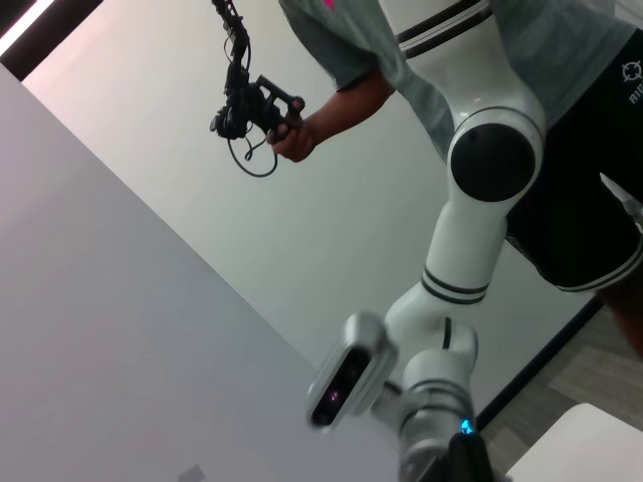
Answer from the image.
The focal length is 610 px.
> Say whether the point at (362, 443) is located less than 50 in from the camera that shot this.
yes
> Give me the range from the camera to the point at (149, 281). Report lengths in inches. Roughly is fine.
34
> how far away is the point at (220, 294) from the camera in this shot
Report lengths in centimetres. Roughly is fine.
88
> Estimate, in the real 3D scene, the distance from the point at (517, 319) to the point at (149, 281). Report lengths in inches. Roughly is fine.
95
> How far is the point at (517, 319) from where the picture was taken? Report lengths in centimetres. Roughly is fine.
294
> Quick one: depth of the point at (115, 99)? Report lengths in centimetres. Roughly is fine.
275
